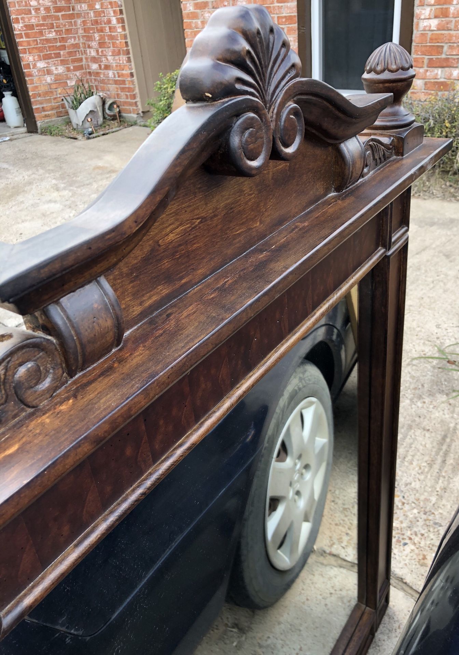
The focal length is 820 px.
Q1. Which sits closer to the camera, the carved finial @ column 390, row 81 or the carved corbel @ column 84, row 325, in this frame?
A1. carved corbel

Q2. How far off is the carved finial @ column 390, row 81 from the carved corbel @ column 84, row 325, in meters? Roughly is fine. Number only.
A2. 0.8

Q3. Need the closer of the spot at column 238, row 419 and the spot at column 214, row 318 to the camera.
A3. spot at column 214, row 318

Q4. Distance, the spot at column 214, row 318 to the spot at column 238, row 419, in meters? Roughly is fine. Number only.
A4. 0.5

Q5. Along the viewing direction, how far away is the spot at column 403, row 547, in meters? Roughly is fine. Number only.
A5. 2.1

Q6. Give me the depth of the spot at column 334, row 556. Use meters. Roughly is fine. Number only.
A6. 2.1

